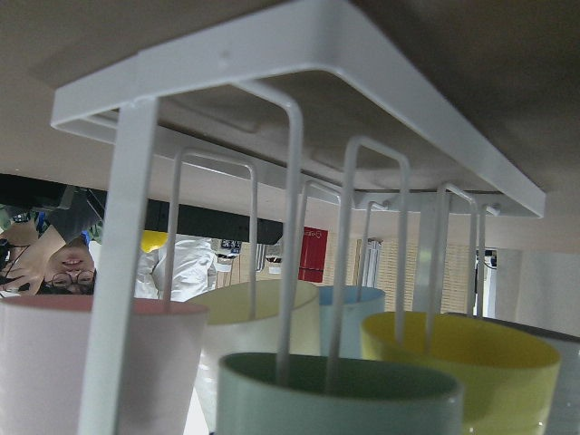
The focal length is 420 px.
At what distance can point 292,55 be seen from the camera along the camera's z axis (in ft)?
0.27

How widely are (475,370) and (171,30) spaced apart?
134mm

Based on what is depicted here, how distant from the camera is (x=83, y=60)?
130 millimetres

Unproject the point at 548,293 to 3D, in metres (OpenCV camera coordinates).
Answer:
(0.785, 0.225, 1.273)

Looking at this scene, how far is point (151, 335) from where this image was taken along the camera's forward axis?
0.14m

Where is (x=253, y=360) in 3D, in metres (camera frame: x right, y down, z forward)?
(-0.012, 0.046, 0.137)

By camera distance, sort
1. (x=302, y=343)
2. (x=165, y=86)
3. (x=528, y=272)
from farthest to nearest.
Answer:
(x=528, y=272) > (x=302, y=343) > (x=165, y=86)

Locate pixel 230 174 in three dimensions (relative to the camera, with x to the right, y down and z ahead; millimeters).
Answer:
(-32, -24, 228)

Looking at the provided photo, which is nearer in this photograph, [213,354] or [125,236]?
[125,236]

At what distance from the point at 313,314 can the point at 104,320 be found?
0.12 m

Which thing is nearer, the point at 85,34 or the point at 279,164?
the point at 85,34

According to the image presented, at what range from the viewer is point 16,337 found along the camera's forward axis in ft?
0.44

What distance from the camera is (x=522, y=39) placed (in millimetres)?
90

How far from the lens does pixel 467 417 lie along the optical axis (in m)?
0.14

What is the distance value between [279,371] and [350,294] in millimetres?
182

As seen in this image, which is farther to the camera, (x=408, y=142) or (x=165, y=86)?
(x=408, y=142)

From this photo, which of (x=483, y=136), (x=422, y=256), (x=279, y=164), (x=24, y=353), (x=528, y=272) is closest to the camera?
(x=24, y=353)

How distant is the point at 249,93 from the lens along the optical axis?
0.463 ft

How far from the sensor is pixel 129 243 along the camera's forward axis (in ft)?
0.37

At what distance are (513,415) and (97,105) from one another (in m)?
0.17

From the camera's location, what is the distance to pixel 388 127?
0.524ft

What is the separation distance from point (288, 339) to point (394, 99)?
0.221ft

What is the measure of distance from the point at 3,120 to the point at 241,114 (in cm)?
14.2
